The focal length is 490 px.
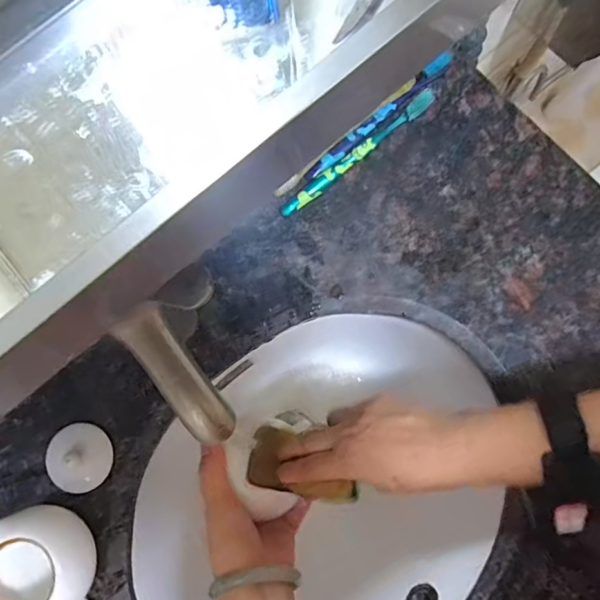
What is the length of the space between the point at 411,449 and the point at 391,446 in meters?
0.01

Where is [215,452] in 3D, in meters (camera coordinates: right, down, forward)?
(-0.068, 0.124, 0.397)

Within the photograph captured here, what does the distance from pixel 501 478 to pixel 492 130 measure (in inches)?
13.07

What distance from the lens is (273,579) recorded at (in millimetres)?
352

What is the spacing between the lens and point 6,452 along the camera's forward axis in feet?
1.44

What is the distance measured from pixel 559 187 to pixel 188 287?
36.4 centimetres

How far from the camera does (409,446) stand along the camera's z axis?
1.151 ft

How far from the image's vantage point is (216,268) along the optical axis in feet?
1.51

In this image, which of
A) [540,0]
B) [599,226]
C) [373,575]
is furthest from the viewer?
[540,0]

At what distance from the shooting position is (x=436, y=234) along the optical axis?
46.2 cm

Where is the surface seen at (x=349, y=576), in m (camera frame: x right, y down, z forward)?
(0.051, 0.288, 0.508)

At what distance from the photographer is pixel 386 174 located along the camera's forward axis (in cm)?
47.4

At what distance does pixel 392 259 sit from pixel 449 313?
0.07 metres

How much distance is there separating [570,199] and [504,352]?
16.1 centimetres

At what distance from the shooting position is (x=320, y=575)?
0.51 m

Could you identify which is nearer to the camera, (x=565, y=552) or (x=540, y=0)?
(x=565, y=552)

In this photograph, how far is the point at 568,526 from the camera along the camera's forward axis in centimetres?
34.3

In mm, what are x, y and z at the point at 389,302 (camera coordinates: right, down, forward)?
(83, 3, 452)

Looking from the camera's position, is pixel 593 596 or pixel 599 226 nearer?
pixel 593 596

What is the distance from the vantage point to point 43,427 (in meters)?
0.44

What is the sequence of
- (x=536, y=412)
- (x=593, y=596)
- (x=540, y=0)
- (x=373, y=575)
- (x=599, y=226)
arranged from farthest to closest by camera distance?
(x=540, y=0)
(x=373, y=575)
(x=599, y=226)
(x=593, y=596)
(x=536, y=412)

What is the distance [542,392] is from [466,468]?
0.15m

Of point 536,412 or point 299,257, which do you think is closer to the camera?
point 536,412
